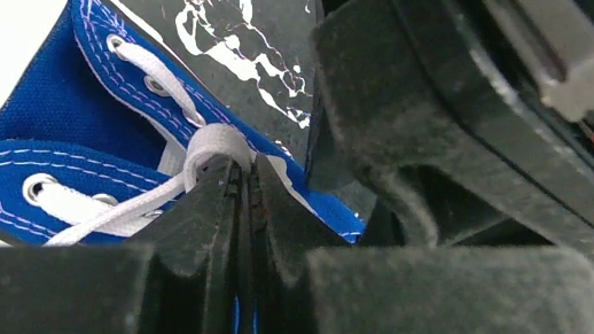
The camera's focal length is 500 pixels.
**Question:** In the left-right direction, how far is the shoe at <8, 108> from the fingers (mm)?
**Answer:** left by 61mm

